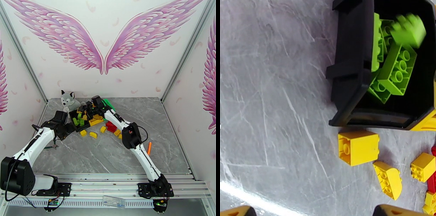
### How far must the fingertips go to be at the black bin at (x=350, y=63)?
12.0 centimetres.

